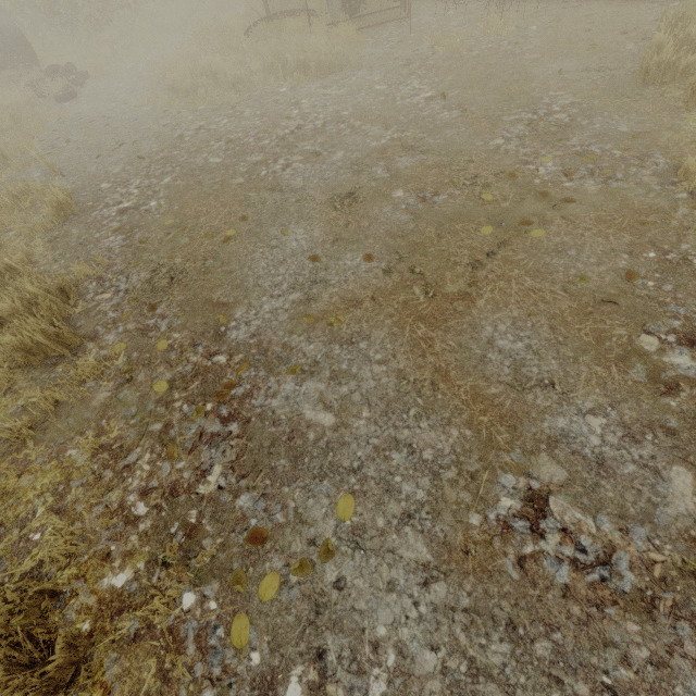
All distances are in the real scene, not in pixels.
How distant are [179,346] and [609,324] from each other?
3.48 metres

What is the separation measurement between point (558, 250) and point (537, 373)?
134 cm

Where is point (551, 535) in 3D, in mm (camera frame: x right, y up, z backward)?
(1072, -986, -1829)

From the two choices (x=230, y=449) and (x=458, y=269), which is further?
(x=458, y=269)

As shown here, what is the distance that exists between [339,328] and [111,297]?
2.67 metres

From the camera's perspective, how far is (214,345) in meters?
3.08

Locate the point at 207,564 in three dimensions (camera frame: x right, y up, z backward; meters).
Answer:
(-0.82, -1.26, -2.03)

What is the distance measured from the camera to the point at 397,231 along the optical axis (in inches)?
143

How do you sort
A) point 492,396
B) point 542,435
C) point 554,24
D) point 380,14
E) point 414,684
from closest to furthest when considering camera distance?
point 414,684 < point 542,435 < point 492,396 < point 554,24 < point 380,14

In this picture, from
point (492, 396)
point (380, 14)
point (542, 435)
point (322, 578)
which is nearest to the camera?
point (322, 578)

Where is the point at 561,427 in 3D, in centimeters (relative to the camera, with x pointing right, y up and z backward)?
(132, -49, -215)

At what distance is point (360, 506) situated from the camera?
6.81 feet

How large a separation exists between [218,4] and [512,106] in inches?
663

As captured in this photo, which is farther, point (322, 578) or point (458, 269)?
point (458, 269)

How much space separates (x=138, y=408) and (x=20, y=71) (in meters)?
15.9

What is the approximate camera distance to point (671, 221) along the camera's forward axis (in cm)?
304

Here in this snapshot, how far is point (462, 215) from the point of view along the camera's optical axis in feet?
11.8

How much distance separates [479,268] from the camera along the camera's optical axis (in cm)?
310

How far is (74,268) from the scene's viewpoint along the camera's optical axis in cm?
402

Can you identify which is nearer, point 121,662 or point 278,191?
point 121,662

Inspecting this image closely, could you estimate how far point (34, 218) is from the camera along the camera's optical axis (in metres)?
4.96

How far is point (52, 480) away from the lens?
2.54 metres

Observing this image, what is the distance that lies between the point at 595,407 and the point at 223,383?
2.64 metres
